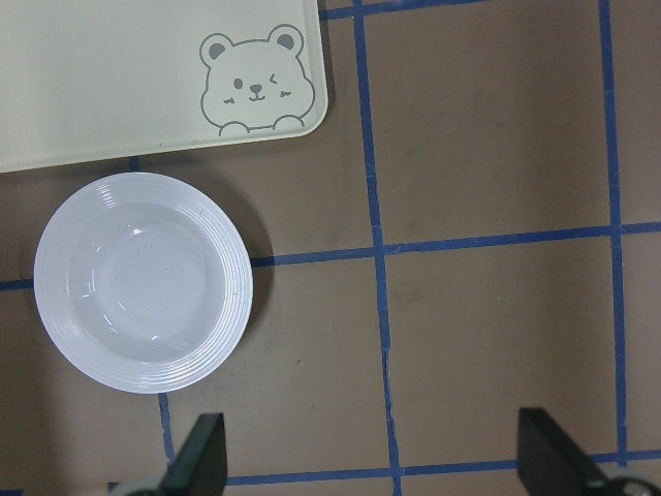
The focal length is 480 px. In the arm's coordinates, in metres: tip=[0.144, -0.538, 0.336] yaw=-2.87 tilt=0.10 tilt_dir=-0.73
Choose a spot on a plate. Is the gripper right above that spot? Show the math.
Plate: pixel (143, 276)
Spot straight below the gripper: (363, 293)
Gap right in the image ≈ -0.231 m
Gap up in the image ≈ 0.022 m
Image right, in the arm's axes = (cos(yaw), sin(yaw)) = (cos(-2.87), sin(-2.87)) = (-0.963, -0.268)
Image up, in the arm's axes = (-sin(yaw), cos(yaw)) = (0.268, -0.963)
Move = gap right × image right + gap up × image up = -0.231 × (-0.963, -0.268) + 0.022 × (0.268, -0.963) = (0.228, 0.041) m
Target = tip + move = (0.144, -0.538) + (0.228, 0.041) = (0.372, -0.497) m
Length of the move = √(0.228² + 0.041²) = 0.232 m
Lined up (within 0.02 m)? 0.232 ≥ 0.02, so no
